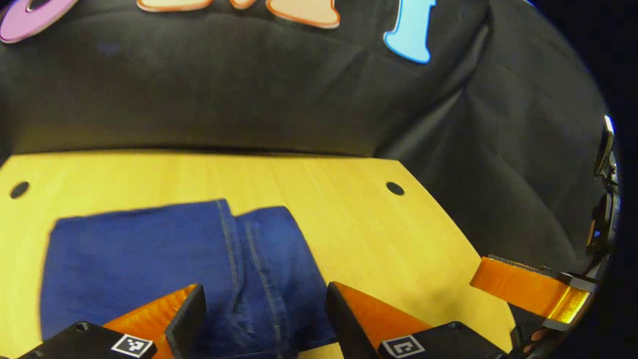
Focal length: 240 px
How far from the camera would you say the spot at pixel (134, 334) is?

I'd estimate 5 cm.

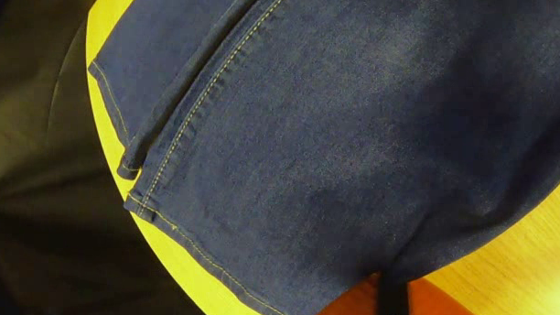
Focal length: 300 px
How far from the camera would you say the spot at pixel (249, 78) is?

I'd estimate 16 cm.

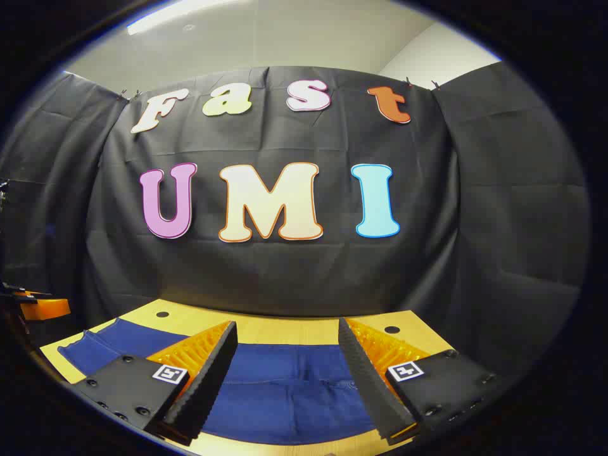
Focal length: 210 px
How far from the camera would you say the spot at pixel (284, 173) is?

I'd estimate 62 cm.

